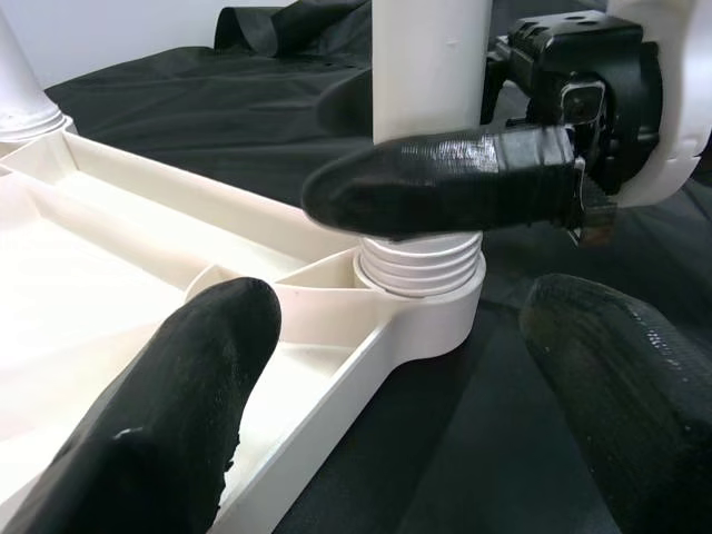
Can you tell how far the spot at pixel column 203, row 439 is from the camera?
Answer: Approximately 6.5 cm.
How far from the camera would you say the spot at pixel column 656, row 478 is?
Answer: Somewhere near 6.1 cm.
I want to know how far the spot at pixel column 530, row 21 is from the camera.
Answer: The depth is 15.5 cm.
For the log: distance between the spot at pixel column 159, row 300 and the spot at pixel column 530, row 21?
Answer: 20.8 cm
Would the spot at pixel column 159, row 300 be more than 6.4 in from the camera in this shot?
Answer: Yes
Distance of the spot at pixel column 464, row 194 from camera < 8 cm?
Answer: No
